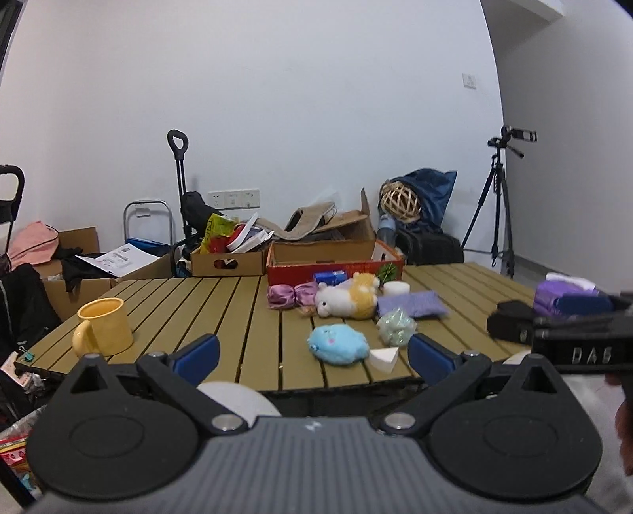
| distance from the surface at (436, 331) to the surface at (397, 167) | 109 cm. |
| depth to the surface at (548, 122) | 173 cm. |
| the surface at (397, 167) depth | 136 cm. |
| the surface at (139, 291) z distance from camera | 71 cm. |
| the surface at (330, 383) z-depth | 36 cm. |
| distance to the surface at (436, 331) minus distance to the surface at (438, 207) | -73 cm. |
